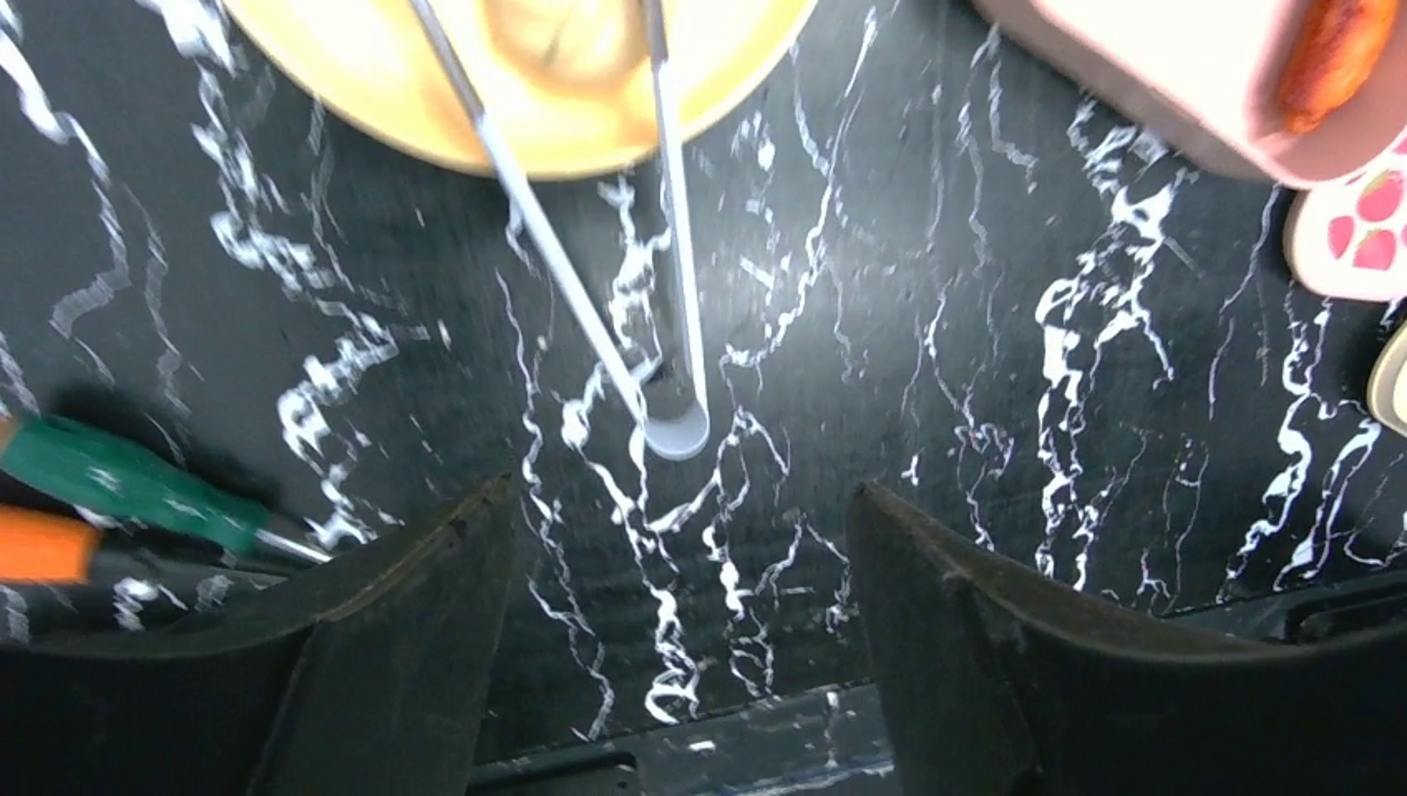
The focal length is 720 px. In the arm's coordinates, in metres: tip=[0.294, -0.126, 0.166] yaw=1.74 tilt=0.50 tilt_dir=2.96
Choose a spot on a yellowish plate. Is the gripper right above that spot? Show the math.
Yellowish plate: pixel (349, 48)
Spot straight below the gripper: (615, 302)
Offset right in the image ≈ -0.079 m
Offset up in the image ≈ 0.090 m
Image right, in the arm's axes = (cos(yaw), sin(yaw)) = (cos(1.74), sin(1.74)) = (-0.168, 0.986)
Image up, in the arm's axes = (-sin(yaw), cos(yaw)) = (-0.986, -0.168)
Move = offset right · image right + offset up · image up = -0.079 · (-0.168, 0.986) + 0.090 · (-0.986, -0.168) = (-0.075, -0.093) m
Goal = tip + move = (0.294, -0.126) + (-0.075, -0.093) = (0.219, -0.219) m
Length of the move = √((-0.075)² + (-0.093)²) = 0.119 m
Lined up (within 0.02 m)? 0.119 ≥ 0.02, so no
